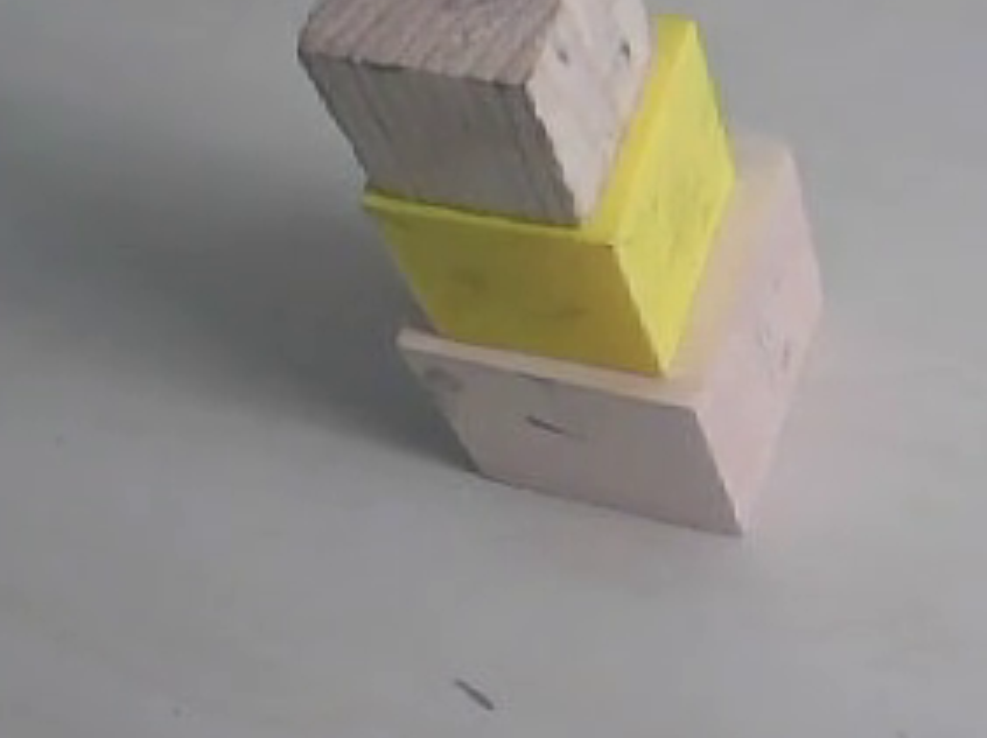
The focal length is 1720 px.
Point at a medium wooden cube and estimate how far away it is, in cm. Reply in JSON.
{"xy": [684, 445], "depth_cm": 42.7}
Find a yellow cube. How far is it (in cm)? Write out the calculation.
Position in the image: (596, 295)
Edge pixels: (434, 329), (729, 155)
Span in pixels = √((729 - 434)² + (329 - 155)²) = 342 px
Real span ≈ 8.2 cm
Depth = focal length · real span / span in pixels = 1720 · 8.2 / 342 = 41.2 cm
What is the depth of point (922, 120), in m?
0.52
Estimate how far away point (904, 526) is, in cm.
46.5
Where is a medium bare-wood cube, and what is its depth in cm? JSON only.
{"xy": [481, 75], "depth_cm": 31.8}
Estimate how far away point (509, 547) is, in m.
0.49
